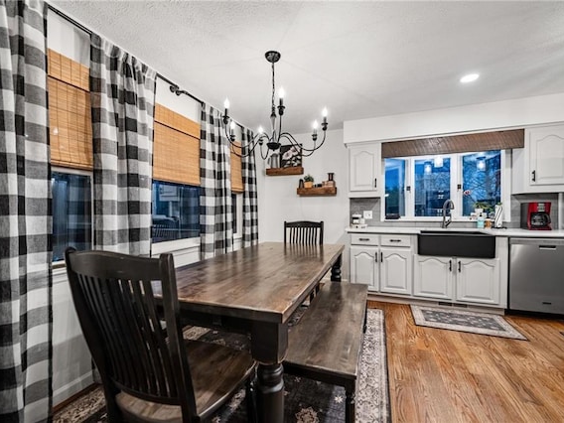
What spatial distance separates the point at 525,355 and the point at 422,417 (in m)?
1.30

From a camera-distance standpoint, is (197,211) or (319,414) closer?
(319,414)

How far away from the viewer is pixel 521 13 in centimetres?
166

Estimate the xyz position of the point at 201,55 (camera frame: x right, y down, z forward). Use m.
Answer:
(-0.65, -1.26, 2.15)

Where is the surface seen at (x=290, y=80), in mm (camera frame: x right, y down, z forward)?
(87, -1263, 2545)

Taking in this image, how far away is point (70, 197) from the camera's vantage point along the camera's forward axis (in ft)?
6.13

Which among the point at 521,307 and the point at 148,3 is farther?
the point at 521,307

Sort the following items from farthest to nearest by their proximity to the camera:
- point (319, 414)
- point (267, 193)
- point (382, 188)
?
point (267, 193) → point (382, 188) → point (319, 414)

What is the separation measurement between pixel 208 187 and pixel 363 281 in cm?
228

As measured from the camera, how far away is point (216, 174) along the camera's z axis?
3.26 metres

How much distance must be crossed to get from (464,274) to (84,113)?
388cm

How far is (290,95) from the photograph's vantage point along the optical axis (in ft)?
9.43

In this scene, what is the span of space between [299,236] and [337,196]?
107cm

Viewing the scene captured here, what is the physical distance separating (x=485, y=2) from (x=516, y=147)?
2.18m

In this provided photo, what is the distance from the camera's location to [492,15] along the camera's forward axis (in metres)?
1.68

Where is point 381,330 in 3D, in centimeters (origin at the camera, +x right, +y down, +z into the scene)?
(98, 116, 255)

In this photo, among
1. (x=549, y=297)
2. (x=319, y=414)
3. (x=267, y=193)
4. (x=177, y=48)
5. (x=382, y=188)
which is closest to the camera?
(x=319, y=414)

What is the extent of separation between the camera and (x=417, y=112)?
334 cm

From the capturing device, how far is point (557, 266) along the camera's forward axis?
2.64m

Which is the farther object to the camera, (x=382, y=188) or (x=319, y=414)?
(x=382, y=188)

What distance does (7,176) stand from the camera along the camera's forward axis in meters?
1.34

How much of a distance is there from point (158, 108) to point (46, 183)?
123 centimetres

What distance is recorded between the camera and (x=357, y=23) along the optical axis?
1.75 m
